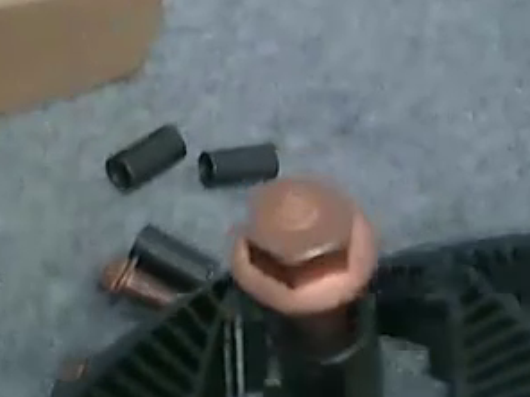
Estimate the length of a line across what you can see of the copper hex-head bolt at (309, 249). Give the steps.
True span ≈ 1.9 cm
Opposite edges: (247, 225), (371, 274)
Apparent span = √((371 − 247)² + (274 − 225)²) = 133 px
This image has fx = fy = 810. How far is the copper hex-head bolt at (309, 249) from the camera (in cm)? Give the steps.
Depth = focal length × true span / apparent span = 810 × 1.9 / 133 = 11.6 cm
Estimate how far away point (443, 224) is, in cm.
41.6
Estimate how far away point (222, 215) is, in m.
0.367
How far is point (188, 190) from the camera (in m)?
0.369
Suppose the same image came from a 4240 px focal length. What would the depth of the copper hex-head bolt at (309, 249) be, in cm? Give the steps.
Depth = focal length × true span / apparent span = 4240 × 1.9 / 133 = 60.6 cm
